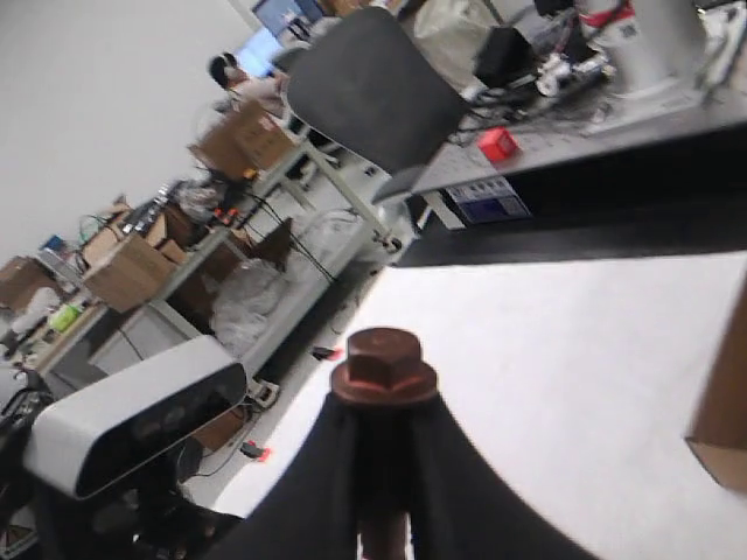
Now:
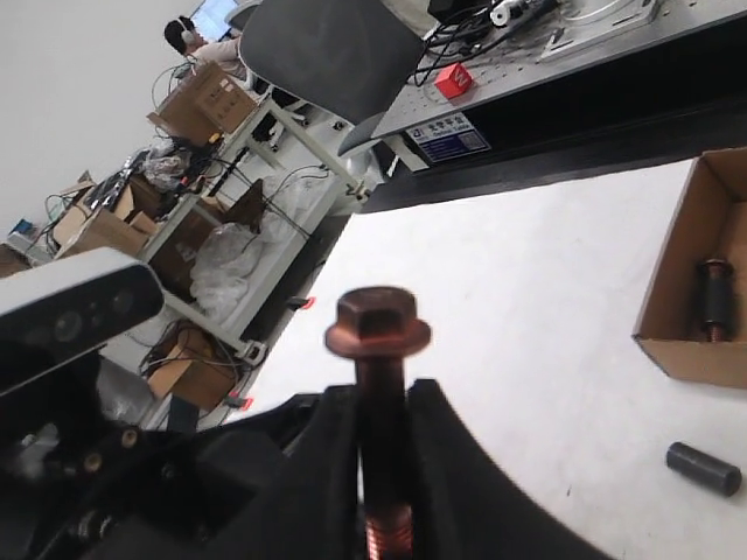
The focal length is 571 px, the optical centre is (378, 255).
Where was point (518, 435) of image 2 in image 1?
hidden
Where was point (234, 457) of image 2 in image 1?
moved
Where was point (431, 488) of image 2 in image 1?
on the gripper
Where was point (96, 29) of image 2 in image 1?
out of view
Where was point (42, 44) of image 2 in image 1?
out of view
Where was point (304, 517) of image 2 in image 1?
on the gripper
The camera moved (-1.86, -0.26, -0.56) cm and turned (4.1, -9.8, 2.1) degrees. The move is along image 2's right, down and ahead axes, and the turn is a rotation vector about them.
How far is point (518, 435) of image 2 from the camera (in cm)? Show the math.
Match in image 1: hidden, so can't triangulate
Depth by eye ≈ 41.8 cm
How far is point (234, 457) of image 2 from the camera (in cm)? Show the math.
Match in image 1: it moved, so can't triangulate
Depth by eye ≈ 21.7 cm
